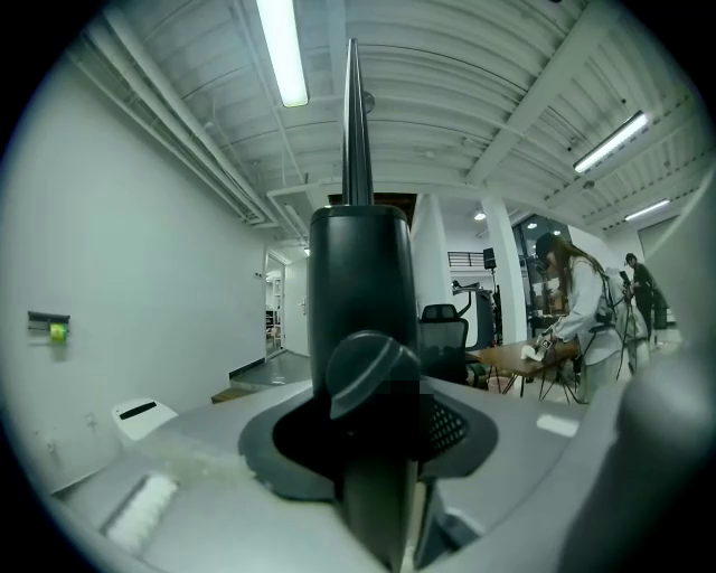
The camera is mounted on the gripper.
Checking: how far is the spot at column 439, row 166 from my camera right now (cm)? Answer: Approximately 172.7cm
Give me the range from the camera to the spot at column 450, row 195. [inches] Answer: Approximately 76.3in
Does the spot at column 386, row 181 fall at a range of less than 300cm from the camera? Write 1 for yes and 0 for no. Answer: 1
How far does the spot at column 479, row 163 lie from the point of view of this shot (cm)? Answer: Approximately 153.7cm
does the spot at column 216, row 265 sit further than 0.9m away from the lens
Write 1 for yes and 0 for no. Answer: 1
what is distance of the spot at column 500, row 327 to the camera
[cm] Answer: Approximately 213.5cm
